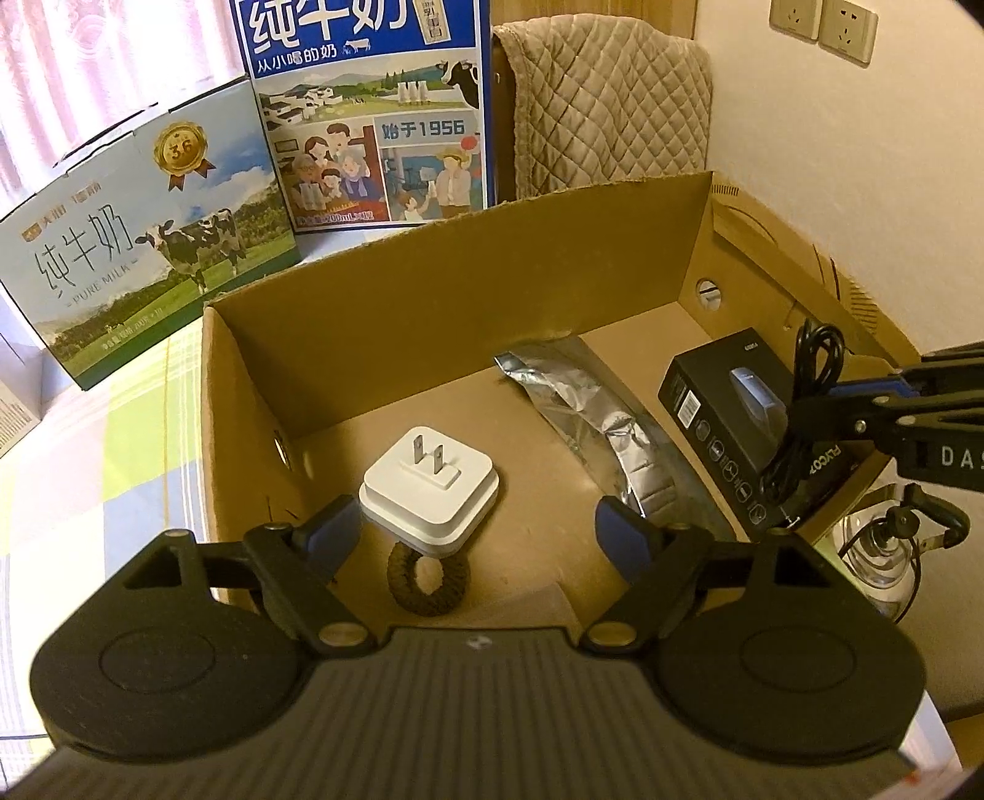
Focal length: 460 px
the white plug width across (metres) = 0.06
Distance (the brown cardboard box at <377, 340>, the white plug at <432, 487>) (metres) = 0.09
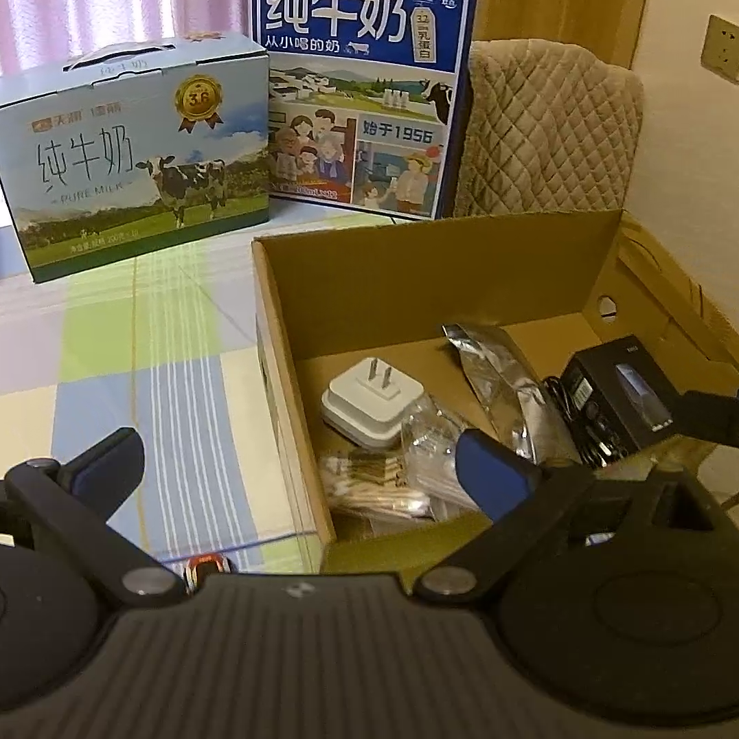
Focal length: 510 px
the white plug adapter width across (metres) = 0.06
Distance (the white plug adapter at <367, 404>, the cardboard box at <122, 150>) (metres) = 0.32
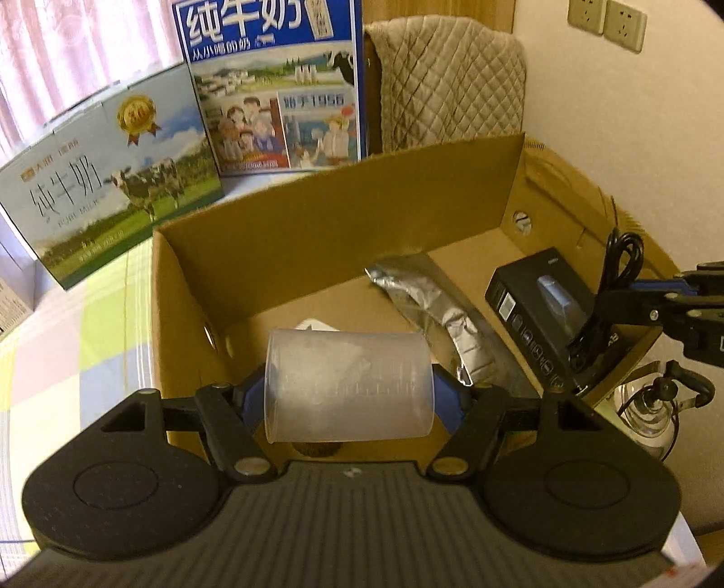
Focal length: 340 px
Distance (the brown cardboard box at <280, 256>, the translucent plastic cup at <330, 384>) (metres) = 0.16
